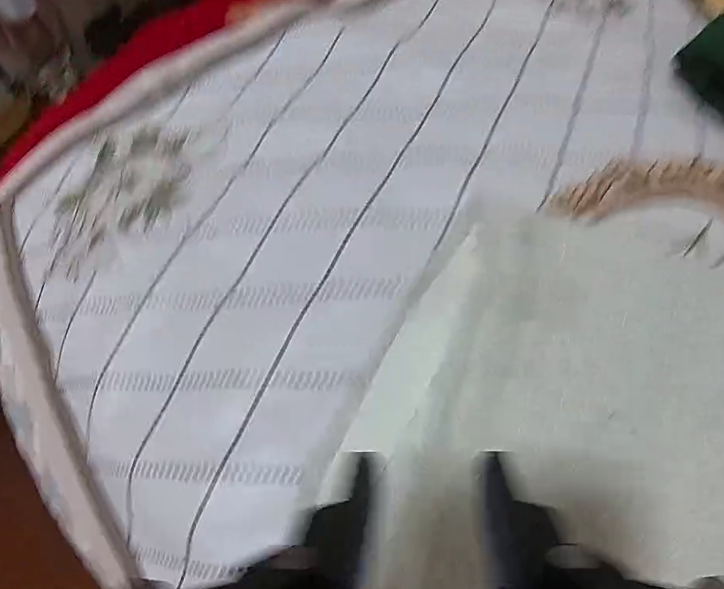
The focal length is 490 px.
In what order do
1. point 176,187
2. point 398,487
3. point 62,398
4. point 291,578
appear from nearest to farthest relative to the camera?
point 291,578, point 398,487, point 62,398, point 176,187

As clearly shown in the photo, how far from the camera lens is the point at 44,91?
1192 mm

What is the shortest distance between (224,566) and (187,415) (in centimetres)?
9.1

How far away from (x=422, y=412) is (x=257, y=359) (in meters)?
0.105

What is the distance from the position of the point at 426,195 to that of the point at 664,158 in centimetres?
19.7

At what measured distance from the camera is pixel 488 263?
11.56 inches

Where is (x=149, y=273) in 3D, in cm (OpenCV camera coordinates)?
(-15.2, -1.7, 32.0)

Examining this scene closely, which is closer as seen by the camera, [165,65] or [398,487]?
[398,487]

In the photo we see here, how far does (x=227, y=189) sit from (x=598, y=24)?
0.401m

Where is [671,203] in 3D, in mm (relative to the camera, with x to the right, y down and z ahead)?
(225, -73, 298)

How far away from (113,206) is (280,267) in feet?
0.528

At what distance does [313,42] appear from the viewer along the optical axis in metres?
0.406

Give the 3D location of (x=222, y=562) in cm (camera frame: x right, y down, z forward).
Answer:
(-7.8, 13.8, 21.8)

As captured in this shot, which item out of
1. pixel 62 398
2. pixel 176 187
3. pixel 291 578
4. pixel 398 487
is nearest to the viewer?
pixel 291 578

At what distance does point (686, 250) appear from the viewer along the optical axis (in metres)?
0.280

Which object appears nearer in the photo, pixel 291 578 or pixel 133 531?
pixel 291 578

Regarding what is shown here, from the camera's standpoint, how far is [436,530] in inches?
8.47

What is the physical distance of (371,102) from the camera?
372 mm

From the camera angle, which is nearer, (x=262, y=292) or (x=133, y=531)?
(x=133, y=531)

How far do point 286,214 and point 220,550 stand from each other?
220 mm

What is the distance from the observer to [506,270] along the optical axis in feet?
0.948

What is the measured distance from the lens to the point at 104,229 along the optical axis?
1.105ft

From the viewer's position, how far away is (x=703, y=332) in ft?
0.817
